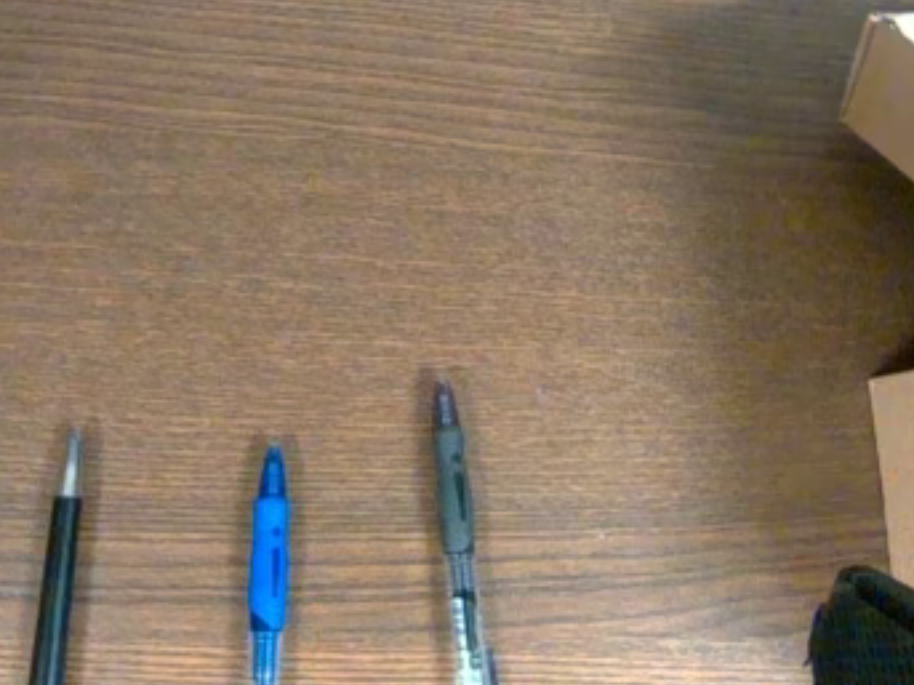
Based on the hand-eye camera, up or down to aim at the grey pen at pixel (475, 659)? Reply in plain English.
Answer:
The gripper should go down.
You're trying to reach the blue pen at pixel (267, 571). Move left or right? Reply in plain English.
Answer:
Hmm, left.
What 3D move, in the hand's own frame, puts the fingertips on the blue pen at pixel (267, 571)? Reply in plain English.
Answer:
Shift 1.8 inches left, 4.8 inches down and 5.4 inches forward.
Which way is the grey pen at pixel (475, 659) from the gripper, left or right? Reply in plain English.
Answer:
Right, no doubt.
